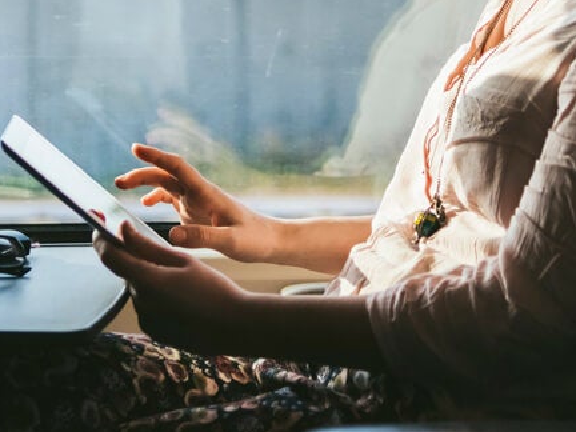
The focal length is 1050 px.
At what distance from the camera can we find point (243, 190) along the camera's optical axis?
6.15 feet

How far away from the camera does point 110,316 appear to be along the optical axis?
1.15 metres

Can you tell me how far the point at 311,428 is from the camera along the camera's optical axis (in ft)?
3.64

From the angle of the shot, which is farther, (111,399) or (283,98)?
(283,98)

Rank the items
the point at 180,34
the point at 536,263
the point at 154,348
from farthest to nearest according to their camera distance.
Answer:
1. the point at 180,34
2. the point at 154,348
3. the point at 536,263

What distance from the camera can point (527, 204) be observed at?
98cm

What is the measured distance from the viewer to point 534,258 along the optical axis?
964 millimetres

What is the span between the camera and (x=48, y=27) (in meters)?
1.78

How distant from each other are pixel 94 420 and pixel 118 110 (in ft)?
2.71

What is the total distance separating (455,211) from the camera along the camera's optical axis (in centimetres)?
122

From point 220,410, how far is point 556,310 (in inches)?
14.7

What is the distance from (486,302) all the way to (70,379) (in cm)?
45

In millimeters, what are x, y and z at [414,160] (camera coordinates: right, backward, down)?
(168, -1402, -74)

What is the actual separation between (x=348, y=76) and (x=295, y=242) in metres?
0.43

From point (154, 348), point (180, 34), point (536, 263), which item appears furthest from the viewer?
point (180, 34)

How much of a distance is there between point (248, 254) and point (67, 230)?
470 millimetres

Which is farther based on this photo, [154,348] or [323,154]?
[323,154]

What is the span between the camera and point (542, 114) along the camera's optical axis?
105 centimetres

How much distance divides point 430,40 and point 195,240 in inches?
24.3

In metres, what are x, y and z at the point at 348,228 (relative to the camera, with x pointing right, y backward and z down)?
(0.09, -1.53, 0.02)

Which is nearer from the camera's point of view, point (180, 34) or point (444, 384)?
point (444, 384)

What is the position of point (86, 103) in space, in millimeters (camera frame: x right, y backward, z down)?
(-350, -1800, -195)

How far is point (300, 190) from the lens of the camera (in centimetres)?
188
